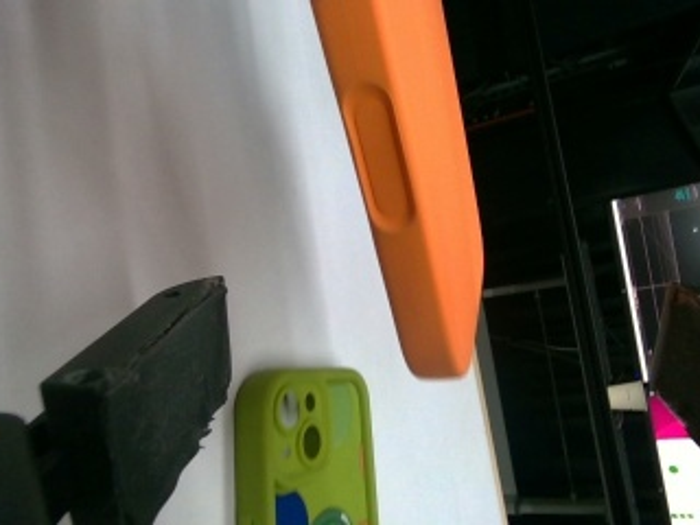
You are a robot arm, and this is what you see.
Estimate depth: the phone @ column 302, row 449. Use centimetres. It's 17.6 centimetres away.
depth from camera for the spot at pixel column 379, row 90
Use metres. The depth is 0.075 metres.
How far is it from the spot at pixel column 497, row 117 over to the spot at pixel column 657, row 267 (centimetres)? The distance is about 65.5 centimetres.
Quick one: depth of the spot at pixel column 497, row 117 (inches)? It's 57.3 inches away.
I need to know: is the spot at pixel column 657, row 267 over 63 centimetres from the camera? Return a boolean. True
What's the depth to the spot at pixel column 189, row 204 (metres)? Close to 0.164 metres.
